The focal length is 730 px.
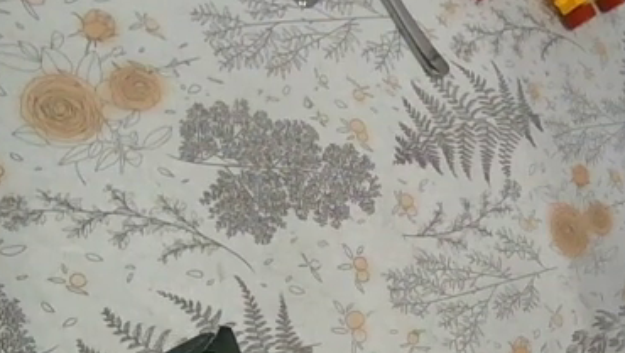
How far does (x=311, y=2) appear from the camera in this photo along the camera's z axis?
51.6cm

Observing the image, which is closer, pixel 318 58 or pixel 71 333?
pixel 71 333

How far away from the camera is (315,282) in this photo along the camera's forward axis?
441 millimetres

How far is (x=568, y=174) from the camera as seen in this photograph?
57.5 cm

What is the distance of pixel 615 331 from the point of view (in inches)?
21.19

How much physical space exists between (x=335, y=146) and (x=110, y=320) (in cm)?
17.8

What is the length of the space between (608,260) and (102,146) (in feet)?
1.277

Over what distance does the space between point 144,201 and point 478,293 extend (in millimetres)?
227

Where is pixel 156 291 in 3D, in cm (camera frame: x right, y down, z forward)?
(-8.0, 6.1, 39.9)

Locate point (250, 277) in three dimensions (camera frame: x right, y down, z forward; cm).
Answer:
(-3.3, 5.8, 42.5)

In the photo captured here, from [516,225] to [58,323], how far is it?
1.036ft

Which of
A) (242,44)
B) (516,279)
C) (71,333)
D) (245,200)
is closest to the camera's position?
(71,333)

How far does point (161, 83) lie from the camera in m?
0.445

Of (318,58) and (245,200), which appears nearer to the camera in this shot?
(245,200)

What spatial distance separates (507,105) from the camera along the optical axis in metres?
0.570

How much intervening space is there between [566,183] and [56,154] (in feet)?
1.227

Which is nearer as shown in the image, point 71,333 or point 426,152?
point 71,333

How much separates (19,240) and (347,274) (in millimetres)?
178

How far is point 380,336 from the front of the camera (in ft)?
1.463

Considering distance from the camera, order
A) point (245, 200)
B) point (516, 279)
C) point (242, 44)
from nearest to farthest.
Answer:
point (245, 200)
point (242, 44)
point (516, 279)

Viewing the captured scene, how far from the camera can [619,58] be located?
0.663 meters

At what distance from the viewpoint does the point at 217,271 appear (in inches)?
16.45

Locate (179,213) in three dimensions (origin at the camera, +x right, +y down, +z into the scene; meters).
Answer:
(-0.070, 0.021, 0.421)
